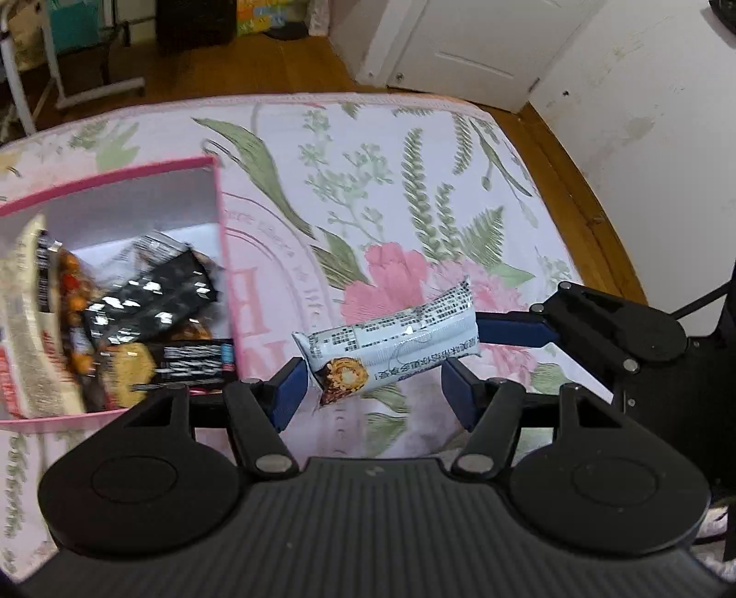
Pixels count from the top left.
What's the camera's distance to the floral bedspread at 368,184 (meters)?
about 0.450 m

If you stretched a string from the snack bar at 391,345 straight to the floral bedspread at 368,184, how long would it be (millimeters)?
about 331 mm

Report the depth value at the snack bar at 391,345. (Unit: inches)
about 6.4 in

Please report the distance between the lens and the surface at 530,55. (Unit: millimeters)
about 1280 mm

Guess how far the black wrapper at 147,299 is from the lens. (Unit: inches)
about 8.9 in

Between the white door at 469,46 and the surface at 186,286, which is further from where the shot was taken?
the white door at 469,46

